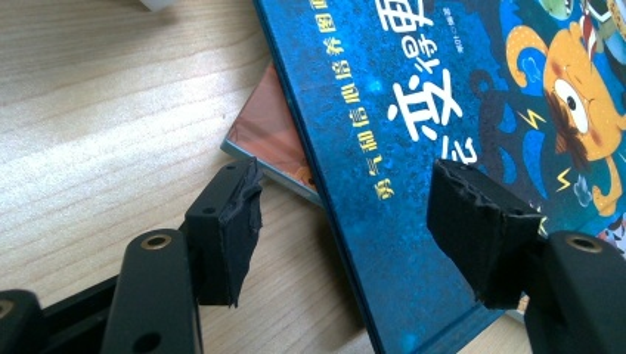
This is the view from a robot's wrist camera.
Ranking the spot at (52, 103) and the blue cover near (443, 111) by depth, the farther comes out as the blue cover near (443, 111).
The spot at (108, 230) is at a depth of 10.5 cm.
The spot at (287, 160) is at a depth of 11.3 cm.
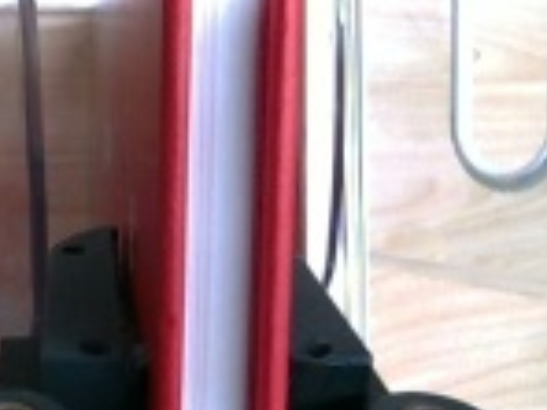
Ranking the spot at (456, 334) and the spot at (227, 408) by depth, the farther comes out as the spot at (456, 334).
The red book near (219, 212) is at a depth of 7.4 cm.
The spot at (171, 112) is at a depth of 7.2 cm.
